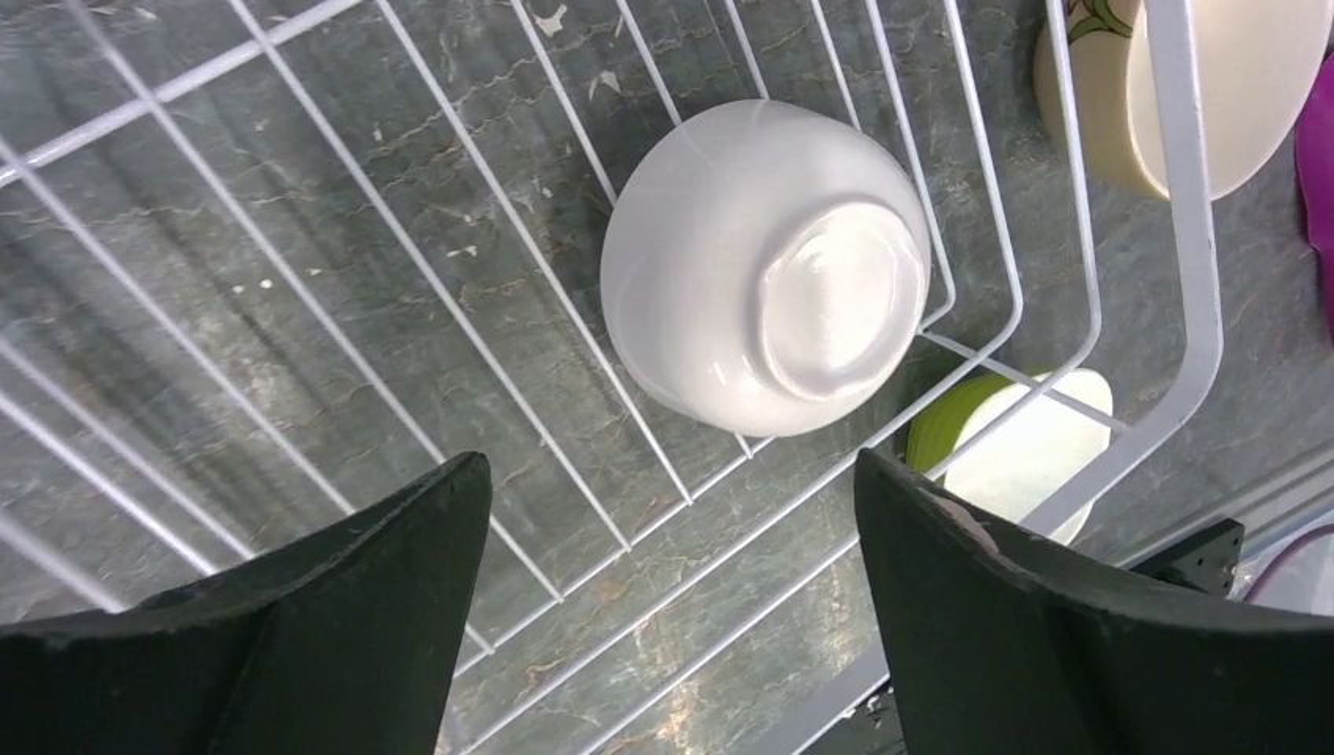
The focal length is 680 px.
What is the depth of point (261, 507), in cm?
22.0
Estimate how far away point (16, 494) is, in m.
0.192
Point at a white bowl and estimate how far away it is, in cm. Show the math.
Pixel: (766, 263)
Edges: (711, 424), (818, 115)
Apparent span = sqrt((818 - 711)^2 + (424 - 115)^2) = 327 px
Actual span ≈ 9.5 cm
Depth = focal length * actual span / apparent span = 680 * 9.5 / 327 = 19.8 cm
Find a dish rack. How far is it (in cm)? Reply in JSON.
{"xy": [81, 431], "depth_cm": 19.4}
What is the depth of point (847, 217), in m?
0.187
